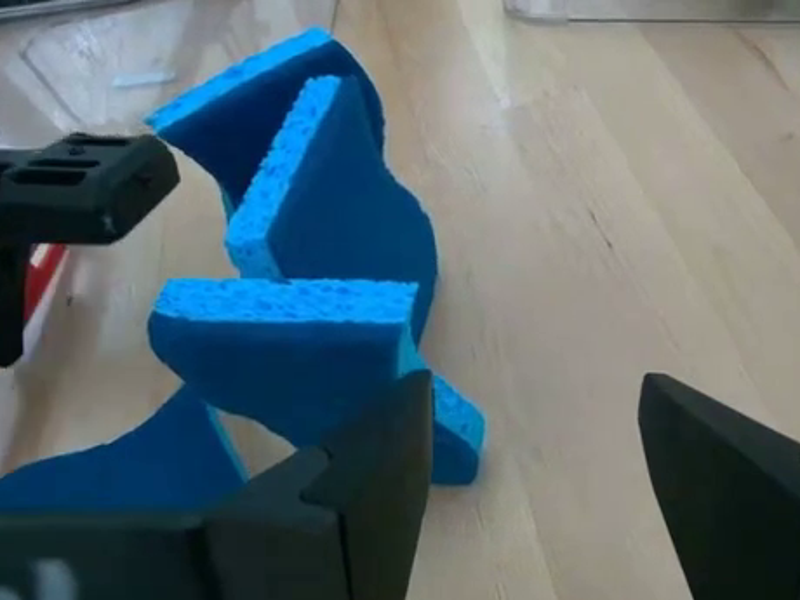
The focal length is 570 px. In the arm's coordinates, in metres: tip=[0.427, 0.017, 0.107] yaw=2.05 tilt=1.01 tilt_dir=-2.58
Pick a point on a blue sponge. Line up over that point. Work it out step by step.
Blue sponge: pixel (167, 468)
Spot straight below the gripper: (555, 544)
Error right in the image ~ -0.149 m
Error up in the image ~ 0.032 m
Image right, in the arm's axes = (cos(yaw), sin(yaw)) = (cos(2.05), sin(2.05)) = (-0.461, 0.887)
Image up, in the arm's axes = (-sin(yaw), cos(yaw)) = (-0.887, -0.461)
Move = error right * image right + error up * image up = -0.149 * (-0.461, 0.887) + 0.032 * (-0.887, -0.461) = (0.040, -0.147) m
Target = tip + move = (0.427, 0.017) + (0.040, -0.147) = (0.467, -0.130) m
Distance to move = sqrt(0.040**2 + (-0.147)**2) = 0.152 m
Lined up before the move (within 0.02 m)? 0.152 >= 0.02, so no
